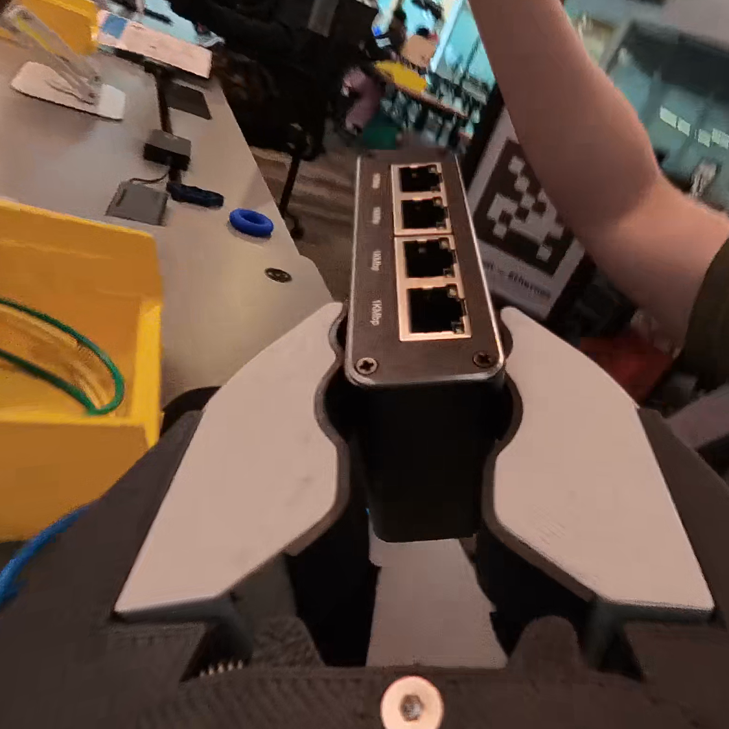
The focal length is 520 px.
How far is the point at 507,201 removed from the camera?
0.743m

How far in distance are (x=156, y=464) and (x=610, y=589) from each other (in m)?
0.069

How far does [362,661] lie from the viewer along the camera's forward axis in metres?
0.313

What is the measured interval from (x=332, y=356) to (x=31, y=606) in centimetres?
6.0

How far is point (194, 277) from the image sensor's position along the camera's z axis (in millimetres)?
601

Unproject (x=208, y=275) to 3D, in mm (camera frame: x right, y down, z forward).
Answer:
(-170, -104, 616)

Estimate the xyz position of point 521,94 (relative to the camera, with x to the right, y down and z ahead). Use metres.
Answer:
(0.129, -0.219, 0.401)

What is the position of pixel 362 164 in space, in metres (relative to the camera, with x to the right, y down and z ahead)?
(0.001, -0.054, 0.141)

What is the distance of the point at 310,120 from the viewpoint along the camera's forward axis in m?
2.160

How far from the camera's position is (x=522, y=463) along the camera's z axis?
8.0 centimetres

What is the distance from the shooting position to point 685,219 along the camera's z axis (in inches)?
16.13

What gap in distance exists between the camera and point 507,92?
1.344 feet

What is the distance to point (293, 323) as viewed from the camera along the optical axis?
23.27 inches

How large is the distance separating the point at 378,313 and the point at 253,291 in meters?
0.536

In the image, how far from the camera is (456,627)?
0.348 m
